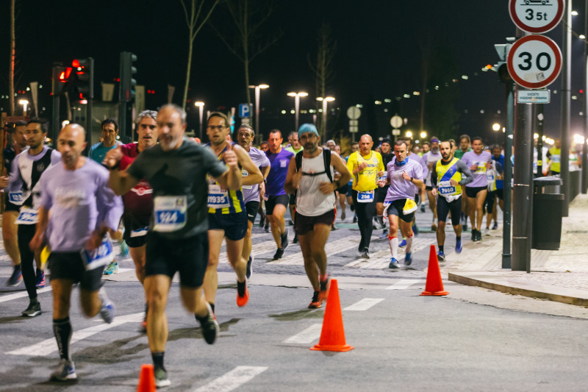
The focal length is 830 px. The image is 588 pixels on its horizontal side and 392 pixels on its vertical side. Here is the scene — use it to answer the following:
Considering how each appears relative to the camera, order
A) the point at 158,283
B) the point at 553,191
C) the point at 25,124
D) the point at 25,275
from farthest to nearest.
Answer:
the point at 553,191 → the point at 25,124 → the point at 25,275 → the point at 158,283

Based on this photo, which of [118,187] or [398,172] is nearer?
[118,187]

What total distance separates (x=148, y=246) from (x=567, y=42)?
21.3 metres

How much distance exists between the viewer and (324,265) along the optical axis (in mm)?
8859

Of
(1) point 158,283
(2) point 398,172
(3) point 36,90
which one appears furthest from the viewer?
(3) point 36,90

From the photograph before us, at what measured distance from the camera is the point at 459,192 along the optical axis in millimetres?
13633

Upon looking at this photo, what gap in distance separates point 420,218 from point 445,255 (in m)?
8.54

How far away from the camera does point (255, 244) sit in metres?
15.7

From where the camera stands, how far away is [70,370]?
18.8 feet

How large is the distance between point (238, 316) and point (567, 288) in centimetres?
415

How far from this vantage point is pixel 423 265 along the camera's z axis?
1286 cm

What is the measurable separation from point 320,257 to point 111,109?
4860 centimetres

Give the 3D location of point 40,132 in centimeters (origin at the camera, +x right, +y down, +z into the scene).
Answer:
(-249, -63, 816)

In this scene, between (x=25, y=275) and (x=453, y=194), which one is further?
(x=453, y=194)

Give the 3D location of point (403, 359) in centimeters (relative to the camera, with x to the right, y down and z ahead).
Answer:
(84, 125, 638)

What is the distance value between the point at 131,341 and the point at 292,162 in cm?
288

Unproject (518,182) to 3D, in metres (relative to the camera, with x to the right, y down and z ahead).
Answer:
(3.16, -0.20, 11.73)

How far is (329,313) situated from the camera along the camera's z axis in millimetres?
6742

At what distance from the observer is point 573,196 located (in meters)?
31.4

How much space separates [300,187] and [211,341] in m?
3.28

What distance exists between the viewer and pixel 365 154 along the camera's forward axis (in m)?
14.0

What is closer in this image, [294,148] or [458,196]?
[458,196]

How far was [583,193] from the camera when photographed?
34281mm
